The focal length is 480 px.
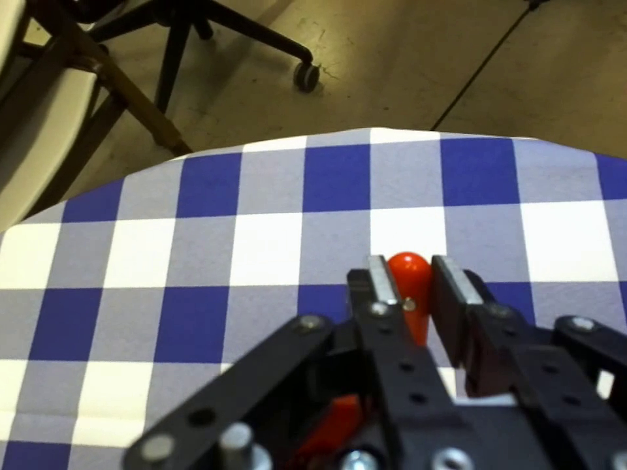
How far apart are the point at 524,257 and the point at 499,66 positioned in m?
1.03

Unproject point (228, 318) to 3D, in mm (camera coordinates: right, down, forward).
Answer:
(-47, 47, 269)

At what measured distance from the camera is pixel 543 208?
0.26m

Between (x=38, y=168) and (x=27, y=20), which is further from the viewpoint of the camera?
(x=38, y=168)

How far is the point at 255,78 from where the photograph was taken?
126.1 cm

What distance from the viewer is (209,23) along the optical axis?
1.35 metres

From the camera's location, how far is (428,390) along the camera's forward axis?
3.59 inches

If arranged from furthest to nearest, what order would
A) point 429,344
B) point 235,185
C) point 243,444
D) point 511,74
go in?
point 511,74 → point 235,185 → point 429,344 → point 243,444

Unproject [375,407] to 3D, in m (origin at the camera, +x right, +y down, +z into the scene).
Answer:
(0.013, 0.036, 0.101)

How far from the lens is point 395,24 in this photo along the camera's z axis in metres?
1.23

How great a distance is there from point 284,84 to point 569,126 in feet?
2.24

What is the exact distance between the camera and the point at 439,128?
3.649 feet

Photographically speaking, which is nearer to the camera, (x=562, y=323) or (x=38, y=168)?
(x=562, y=323)

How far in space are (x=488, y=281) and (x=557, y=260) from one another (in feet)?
0.12

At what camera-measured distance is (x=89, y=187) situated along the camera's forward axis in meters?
1.23

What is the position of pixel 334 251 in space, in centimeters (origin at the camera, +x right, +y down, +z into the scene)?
(1.2, 0.9, 27.0)

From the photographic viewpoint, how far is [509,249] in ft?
0.82

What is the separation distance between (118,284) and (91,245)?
0.119 feet

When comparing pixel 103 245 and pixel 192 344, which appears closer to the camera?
pixel 192 344

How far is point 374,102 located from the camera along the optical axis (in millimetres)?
1173

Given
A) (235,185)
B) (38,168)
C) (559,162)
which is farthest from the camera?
(38,168)

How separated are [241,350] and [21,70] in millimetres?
672

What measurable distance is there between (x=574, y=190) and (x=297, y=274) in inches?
6.16
